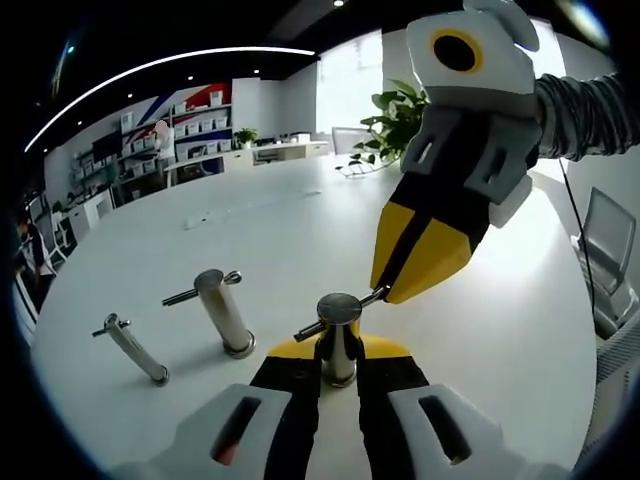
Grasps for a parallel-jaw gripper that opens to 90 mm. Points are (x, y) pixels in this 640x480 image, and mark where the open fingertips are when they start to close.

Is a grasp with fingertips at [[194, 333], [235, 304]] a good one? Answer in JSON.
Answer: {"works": false, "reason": "too_narrow"}

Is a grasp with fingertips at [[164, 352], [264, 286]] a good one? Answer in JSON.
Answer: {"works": true}

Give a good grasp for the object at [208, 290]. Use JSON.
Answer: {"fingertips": [[187, 352], [248, 287]]}

